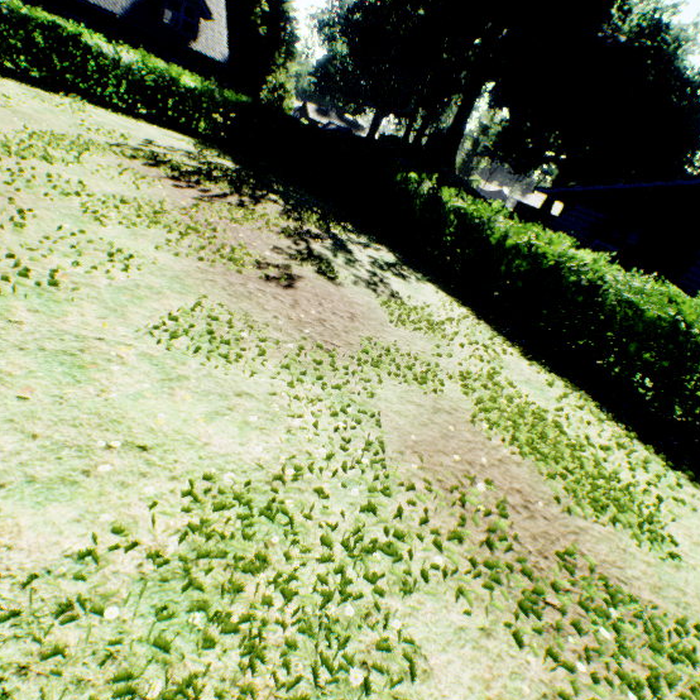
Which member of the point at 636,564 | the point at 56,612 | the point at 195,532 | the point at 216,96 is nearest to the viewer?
the point at 56,612

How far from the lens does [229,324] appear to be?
5.59 m

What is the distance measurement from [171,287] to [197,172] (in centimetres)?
810

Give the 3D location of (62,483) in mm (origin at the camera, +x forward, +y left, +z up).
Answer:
(2909, 2007, -930)

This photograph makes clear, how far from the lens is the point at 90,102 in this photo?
619 inches

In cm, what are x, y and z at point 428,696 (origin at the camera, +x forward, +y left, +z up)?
(247, -48, -208)

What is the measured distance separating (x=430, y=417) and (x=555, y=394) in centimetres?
341

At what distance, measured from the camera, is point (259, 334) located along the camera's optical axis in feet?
18.4

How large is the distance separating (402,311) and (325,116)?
262 ft

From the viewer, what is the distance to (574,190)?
1602cm

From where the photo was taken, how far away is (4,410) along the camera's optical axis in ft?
10.7

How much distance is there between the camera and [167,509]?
290 cm

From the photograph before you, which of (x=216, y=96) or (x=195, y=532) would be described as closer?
(x=195, y=532)

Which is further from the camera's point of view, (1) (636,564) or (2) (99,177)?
(2) (99,177)

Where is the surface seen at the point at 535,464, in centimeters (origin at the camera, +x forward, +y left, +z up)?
(500, -231, -142)

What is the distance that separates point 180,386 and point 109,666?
248 centimetres

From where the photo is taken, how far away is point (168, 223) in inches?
306

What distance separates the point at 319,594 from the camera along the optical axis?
279cm

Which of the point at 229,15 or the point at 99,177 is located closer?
the point at 99,177

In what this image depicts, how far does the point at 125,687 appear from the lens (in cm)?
207

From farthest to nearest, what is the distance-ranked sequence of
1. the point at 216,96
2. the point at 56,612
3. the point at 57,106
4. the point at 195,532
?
the point at 216,96 → the point at 57,106 → the point at 195,532 → the point at 56,612

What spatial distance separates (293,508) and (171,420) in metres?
1.43

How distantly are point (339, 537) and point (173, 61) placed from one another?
102 feet
